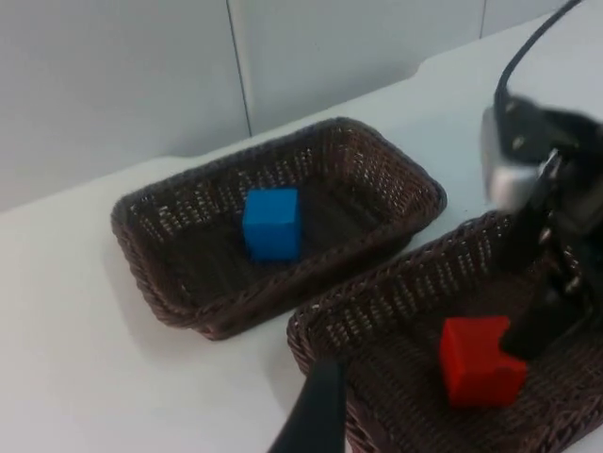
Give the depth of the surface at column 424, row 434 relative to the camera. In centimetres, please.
44.0 cm

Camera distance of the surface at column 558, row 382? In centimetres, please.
46.3 cm

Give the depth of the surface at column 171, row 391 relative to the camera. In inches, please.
19.6 in

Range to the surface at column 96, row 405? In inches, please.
19.4 in

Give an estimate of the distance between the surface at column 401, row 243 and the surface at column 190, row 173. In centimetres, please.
22.8 cm

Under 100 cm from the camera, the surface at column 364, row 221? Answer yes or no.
yes

